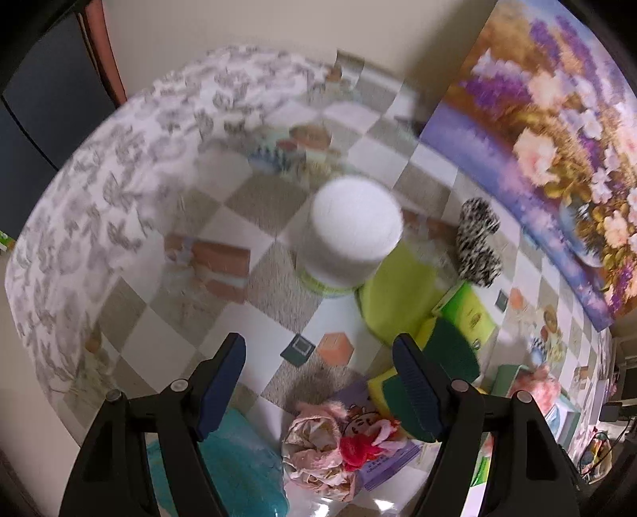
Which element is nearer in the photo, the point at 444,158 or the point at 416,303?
the point at 416,303

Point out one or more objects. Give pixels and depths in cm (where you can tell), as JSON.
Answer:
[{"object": "red doll", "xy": [358, 448], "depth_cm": 14.0}, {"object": "table", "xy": [272, 337], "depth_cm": 19.8}, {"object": "teal cloth", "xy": [243, 469]}, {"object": "purple booklet", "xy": [382, 461], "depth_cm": 16.0}]

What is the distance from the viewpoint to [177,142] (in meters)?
0.244

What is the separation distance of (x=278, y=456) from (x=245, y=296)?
5.57 inches

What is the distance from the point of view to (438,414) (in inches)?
2.49

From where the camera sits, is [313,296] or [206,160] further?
[206,160]

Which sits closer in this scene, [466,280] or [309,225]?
[309,225]

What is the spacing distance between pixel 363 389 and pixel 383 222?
0.464 feet

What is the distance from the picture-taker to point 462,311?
19.8 centimetres

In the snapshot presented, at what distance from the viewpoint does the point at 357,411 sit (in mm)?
173

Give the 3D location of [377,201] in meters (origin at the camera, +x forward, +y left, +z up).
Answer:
(0.126, -0.033, 0.039)

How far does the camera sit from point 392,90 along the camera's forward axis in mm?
286

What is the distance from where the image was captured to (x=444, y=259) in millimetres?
239

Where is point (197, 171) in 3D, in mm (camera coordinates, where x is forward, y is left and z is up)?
(234, 136, 115)

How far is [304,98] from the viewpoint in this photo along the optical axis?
0.287 m

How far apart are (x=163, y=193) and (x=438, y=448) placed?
0.405 m

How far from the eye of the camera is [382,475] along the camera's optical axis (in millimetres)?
159

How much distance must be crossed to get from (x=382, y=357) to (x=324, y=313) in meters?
0.067
